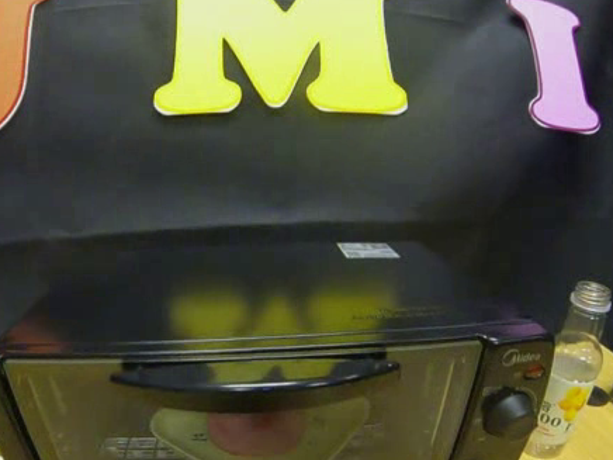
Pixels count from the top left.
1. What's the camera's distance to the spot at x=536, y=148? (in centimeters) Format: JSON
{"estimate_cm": 63.8}
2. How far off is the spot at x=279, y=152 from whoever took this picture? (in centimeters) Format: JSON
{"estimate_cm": 55.8}
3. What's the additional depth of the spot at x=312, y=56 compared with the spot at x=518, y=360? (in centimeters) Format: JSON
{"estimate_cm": 33.5}
